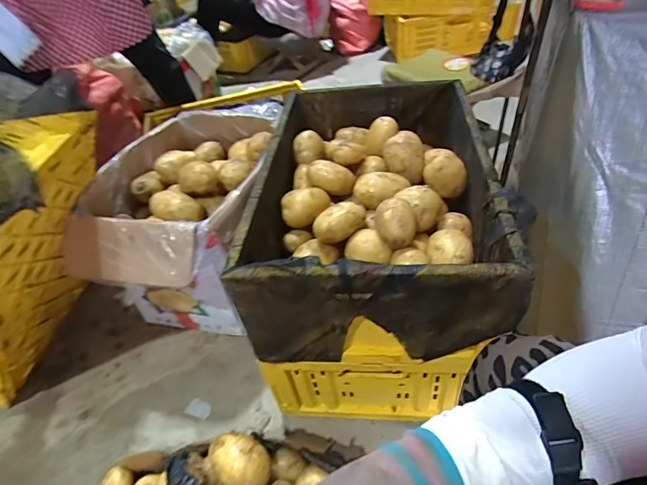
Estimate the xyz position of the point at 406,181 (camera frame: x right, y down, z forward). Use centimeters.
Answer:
(15.7, -11.5, 75.0)

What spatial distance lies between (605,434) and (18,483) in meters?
1.018

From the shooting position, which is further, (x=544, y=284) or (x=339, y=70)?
(x=339, y=70)

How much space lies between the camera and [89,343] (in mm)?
963

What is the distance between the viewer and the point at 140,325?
1.039 metres

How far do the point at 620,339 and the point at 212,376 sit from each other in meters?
0.799

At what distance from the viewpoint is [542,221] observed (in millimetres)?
569

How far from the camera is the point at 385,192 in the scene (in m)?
0.732

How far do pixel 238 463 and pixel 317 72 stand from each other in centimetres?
216.1

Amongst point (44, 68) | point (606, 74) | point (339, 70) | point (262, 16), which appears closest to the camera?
point (606, 74)

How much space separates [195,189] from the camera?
93.0cm

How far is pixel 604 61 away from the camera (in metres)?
0.436

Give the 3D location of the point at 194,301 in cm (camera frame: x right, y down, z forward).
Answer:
(-29.6, 13.7, 91.1)

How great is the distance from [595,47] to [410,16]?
177.0cm

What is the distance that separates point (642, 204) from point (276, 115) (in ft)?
2.721

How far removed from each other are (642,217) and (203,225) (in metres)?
0.679

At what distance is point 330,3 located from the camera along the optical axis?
7.269 feet

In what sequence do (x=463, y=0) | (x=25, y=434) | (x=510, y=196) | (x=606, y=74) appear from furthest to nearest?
1. (x=463, y=0)
2. (x=25, y=434)
3. (x=510, y=196)
4. (x=606, y=74)

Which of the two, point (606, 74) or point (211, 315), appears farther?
point (211, 315)

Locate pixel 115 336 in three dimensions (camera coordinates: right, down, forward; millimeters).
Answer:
(-526, 238, 1003)

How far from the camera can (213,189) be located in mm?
960

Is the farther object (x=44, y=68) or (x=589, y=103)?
(x=44, y=68)

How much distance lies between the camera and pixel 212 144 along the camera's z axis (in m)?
1.096
